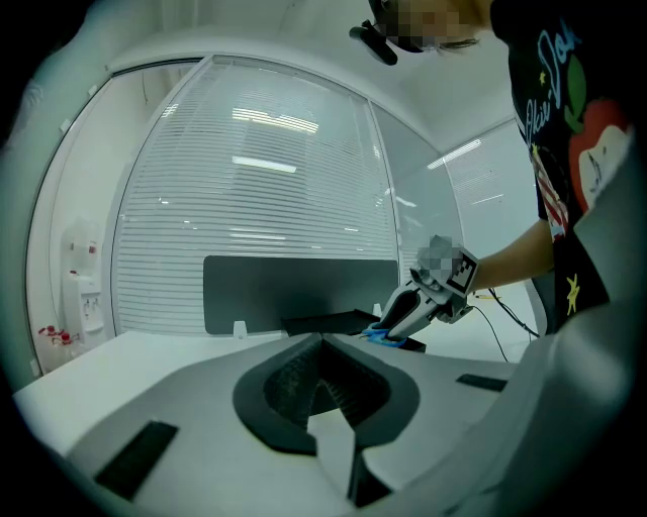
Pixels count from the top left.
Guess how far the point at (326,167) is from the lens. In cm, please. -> Around 65.2 cm.
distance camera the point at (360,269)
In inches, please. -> Its depth is about 23.8 in.
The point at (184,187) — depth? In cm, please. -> Around 39.2 cm.
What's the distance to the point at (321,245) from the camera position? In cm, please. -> Close to 59.4 cm.
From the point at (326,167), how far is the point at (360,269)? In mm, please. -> Close to 489 mm.
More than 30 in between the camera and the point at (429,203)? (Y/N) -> Y.
